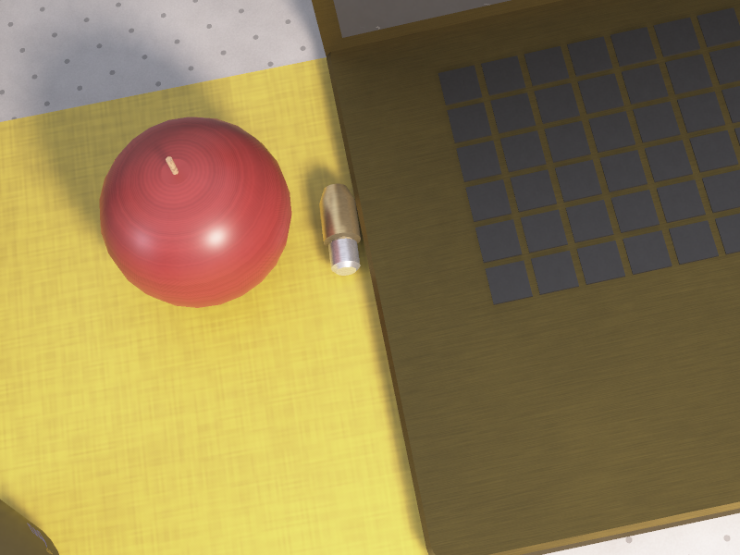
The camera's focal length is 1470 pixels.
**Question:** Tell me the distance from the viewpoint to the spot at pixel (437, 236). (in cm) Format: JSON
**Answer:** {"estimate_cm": 60.5}

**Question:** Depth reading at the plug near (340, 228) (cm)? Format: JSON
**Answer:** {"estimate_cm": 60.8}

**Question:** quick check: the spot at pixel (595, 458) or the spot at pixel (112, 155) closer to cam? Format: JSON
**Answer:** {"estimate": "spot at pixel (595, 458)"}

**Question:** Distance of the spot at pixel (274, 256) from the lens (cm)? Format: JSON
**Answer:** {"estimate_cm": 58.6}

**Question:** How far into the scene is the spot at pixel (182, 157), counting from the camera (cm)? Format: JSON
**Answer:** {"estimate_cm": 56.6}

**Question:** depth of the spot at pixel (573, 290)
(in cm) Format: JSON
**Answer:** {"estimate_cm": 58.9}

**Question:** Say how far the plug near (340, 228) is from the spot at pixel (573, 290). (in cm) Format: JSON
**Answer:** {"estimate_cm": 9.9}

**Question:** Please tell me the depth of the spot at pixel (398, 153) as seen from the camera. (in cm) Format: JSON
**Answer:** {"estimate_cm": 62.3}

